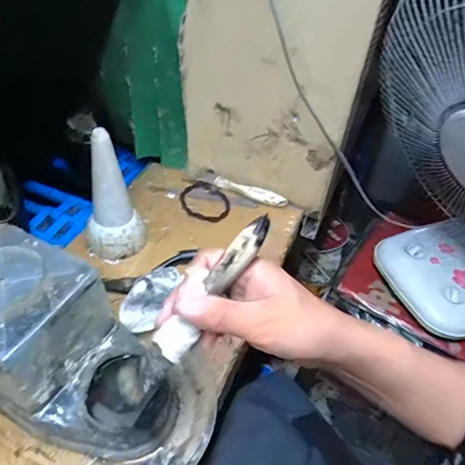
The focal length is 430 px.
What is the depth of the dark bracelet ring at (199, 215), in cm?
56.5
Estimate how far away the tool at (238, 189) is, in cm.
58.3
